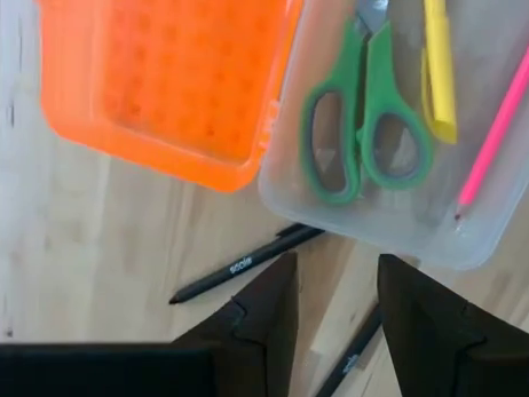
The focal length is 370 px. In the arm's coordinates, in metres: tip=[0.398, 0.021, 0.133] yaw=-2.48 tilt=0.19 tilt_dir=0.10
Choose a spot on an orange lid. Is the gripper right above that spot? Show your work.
Orange lid: pixel (164, 79)
Going straight down, the gripper lands at: (359, 195)
Error right in the picture ~ -0.122 m
Error up in the picture ~ 0.067 m
Picture right, in the arm's axes = (cos(yaw), sin(yaw)) = (cos(-2.48), sin(-2.48)) = (-0.789, -0.614)
Picture up, in the arm's axes = (-sin(yaw), cos(yaw)) = (0.614, -0.789)
Move = error right * picture right + error up * picture up = -0.122 * (-0.789, -0.614) + 0.067 * (0.614, -0.789) = (0.137, 0.022) m
Goal = tip + move = (0.398, 0.021) + (0.137, 0.022) = (0.535, 0.043) m
Distance to move = sqrt(0.137**2 + 0.022**2) = 0.139 m
Lined up (within 0.02 m)? 0.139 >= 0.02, so no
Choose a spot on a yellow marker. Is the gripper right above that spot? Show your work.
Yellow marker: pixel (436, 63)
Going straight down, the gripper lands at: (359, 195)
Error right in the picture ~ 0.037 m
Error up in the picture ~ 0.072 m
Picture right, in the arm's axes = (cos(yaw), sin(yaw)) = (cos(-2.48), sin(-2.48)) = (-0.789, -0.614)
Picture up, in the arm's axes = (-sin(yaw), cos(yaw)) = (0.614, -0.789)
Move = error right * picture right + error up * picture up = 0.037 * (-0.789, -0.614) + 0.072 * (0.614, -0.789) = (0.015, -0.080) m
Goal = tip + move = (0.398, 0.021) + (0.015, -0.080) = (0.413, -0.059) m
Distance to move = sqrt(0.015**2 + (-0.080)**2) = 0.081 m
Lined up (within 0.02 m)? 0.081 >= 0.02, so no
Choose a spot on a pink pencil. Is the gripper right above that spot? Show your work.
Pink pencil: pixel (510, 108)
Going straight down, the gripper lands at: (359, 195)
Error right in the picture ~ 0.079 m
Error up in the picture ~ 0.050 m
Picture right, in the arm's axes = (cos(yaw), sin(yaw)) = (cos(-2.48), sin(-2.48)) = (-0.789, -0.614)
Picture up, in the arm's axes = (-sin(yaw), cos(yaw)) = (0.614, -0.789)
Move = error right * picture right + error up * picture up = 0.079 * (-0.789, -0.614) + 0.050 * (0.614, -0.789) = (-0.032, -0.088) m
Goal = tip + move = (0.398, 0.021) + (-0.032, -0.088) = (0.366, -0.067) m
Distance to move = sqrt((-0.032)**2 + (-0.088)**2) = 0.094 m
Lined up (within 0.02 m)? 0.094 >= 0.02, so no
